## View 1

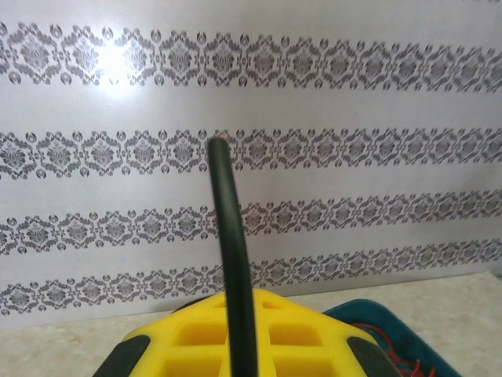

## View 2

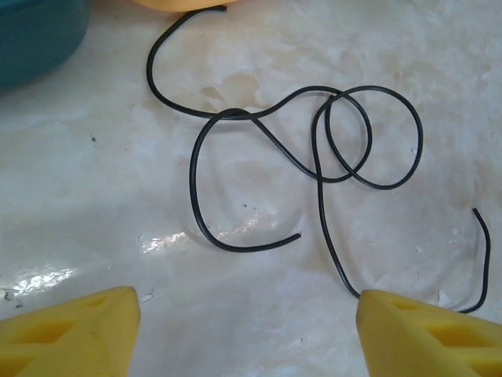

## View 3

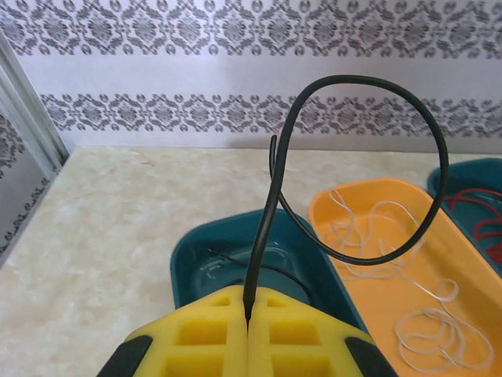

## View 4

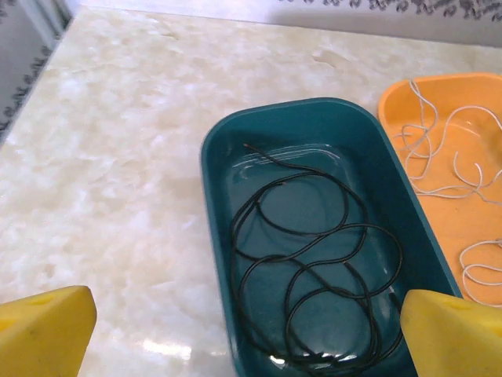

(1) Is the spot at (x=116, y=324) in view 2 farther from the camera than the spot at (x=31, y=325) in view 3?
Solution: no
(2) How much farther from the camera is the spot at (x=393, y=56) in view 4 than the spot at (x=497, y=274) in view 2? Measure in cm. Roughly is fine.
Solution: 15
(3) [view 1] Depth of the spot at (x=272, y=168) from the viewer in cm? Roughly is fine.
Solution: 53
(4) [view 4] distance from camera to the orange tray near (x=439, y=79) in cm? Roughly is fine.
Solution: 30
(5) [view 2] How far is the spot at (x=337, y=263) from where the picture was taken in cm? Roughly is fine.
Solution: 19
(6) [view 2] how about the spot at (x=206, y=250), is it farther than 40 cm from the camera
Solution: no
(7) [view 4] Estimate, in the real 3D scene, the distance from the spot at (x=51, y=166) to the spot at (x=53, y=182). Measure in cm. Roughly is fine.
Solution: 2
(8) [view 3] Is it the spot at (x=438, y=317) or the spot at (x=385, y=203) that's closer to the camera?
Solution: spot at (x=438, y=317)
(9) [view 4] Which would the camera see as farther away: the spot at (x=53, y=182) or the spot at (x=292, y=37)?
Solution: spot at (x=292, y=37)
